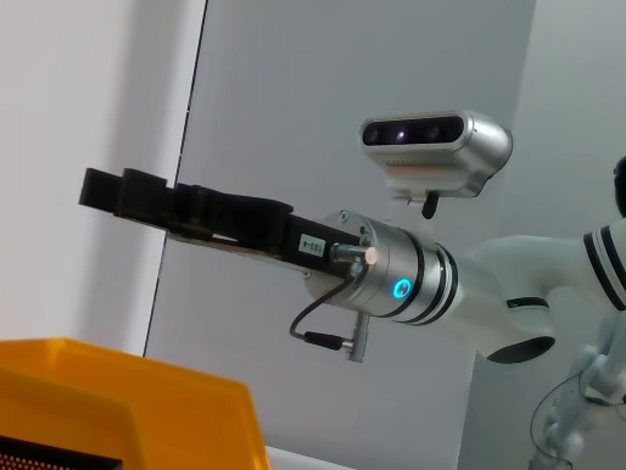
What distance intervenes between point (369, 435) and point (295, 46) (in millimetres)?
470

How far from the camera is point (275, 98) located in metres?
0.906

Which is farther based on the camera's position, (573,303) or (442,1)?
(573,303)

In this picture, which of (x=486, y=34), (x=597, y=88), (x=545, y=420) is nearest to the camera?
(x=486, y=34)

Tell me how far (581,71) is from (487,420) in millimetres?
1069

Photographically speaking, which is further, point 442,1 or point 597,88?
point 597,88

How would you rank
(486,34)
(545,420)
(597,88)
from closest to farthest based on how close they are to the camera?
1. (486,34)
2. (545,420)
3. (597,88)

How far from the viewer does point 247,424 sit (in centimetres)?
54.3

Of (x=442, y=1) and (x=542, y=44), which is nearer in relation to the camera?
(x=442, y=1)

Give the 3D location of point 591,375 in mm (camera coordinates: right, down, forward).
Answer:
(653, 331, 1754)

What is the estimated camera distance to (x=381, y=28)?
883 mm

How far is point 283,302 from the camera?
2.903 ft

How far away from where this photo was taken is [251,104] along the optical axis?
0.912m

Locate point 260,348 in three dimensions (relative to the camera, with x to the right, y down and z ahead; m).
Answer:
(-0.064, 0.137, 0.887)

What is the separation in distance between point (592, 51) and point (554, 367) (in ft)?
3.072

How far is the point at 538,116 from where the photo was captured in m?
2.252

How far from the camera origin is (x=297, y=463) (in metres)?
0.788

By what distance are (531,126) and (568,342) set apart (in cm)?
65.2

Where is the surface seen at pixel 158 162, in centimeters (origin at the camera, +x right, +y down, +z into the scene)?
(-18.4, -8.6, 88.6)

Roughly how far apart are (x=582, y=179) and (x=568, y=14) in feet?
1.653

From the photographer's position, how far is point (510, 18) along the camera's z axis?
2.800ft

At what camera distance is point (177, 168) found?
927mm

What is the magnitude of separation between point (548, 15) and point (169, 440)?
2.067m
